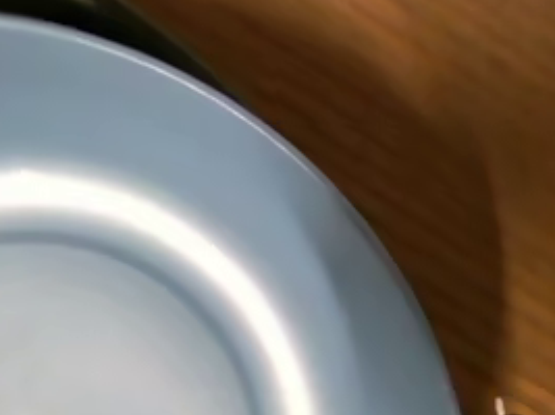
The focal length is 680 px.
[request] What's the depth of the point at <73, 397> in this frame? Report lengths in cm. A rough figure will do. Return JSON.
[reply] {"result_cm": 18}
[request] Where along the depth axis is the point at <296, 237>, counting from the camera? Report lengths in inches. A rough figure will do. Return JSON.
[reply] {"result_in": 6}
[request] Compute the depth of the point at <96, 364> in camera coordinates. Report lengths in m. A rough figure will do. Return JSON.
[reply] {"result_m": 0.18}
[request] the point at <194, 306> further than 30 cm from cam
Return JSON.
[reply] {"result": false}
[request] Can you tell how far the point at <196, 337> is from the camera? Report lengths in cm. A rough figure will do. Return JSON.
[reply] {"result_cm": 17}
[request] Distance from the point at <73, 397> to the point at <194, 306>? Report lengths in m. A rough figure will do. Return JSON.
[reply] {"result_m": 0.04}
